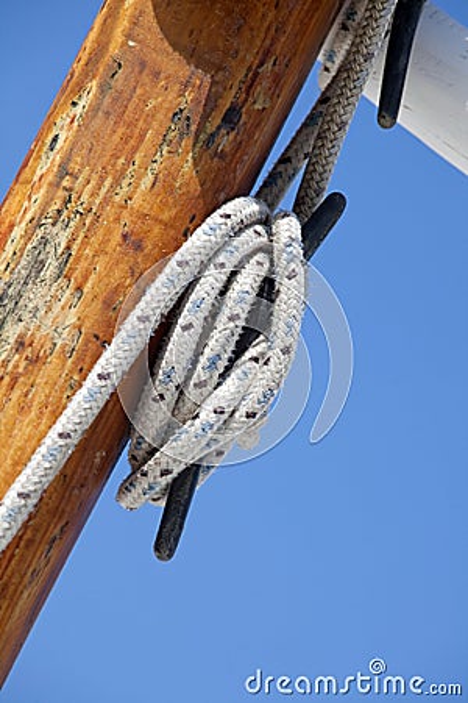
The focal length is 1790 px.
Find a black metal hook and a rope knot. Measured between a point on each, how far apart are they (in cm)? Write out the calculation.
Black metal hook: at (245, 339), depth ≈ 84.9 cm
Rope knot: at (220, 349), depth ≈ 83.1 cm
Difference across the image ≈ 1.3 cm
Depth difference = 84.9 − 83.1 = 1.8 cm
Straight-line distance = √(difference across the image² + depth difference²) = √(1.3² + 1.8²) = 2.2 cm
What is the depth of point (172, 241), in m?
0.830
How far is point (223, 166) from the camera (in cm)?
83.8
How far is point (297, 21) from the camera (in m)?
0.840
